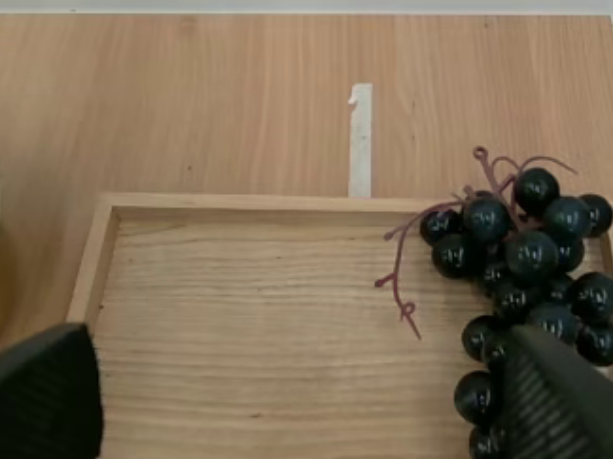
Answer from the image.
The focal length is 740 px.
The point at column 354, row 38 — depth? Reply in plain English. The point at column 354, row 38 has a depth from the camera of 44.7 centimetres.
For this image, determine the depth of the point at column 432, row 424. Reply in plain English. The distance from the camera to the point at column 432, row 424 is 32.6 centimetres.
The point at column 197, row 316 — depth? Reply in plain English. The z-distance from the camera to the point at column 197, row 316 is 36.0 centimetres.
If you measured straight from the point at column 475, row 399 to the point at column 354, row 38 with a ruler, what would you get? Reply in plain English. The straight-line distance between the point at column 475, row 399 and the point at column 354, row 38 is 24.6 centimetres.
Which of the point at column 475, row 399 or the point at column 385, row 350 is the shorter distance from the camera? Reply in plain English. Looking at the point at column 475, row 399 and the point at column 385, row 350, what sits nearer the lens is the point at column 475, row 399.
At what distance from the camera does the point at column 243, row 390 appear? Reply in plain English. Relative to the camera, the point at column 243, row 390 sits at a depth of 34.1 centimetres.
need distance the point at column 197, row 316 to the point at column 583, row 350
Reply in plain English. The distance from the point at column 197, row 316 to the point at column 583, row 350 is 17.7 centimetres.
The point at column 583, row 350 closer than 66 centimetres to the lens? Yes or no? yes
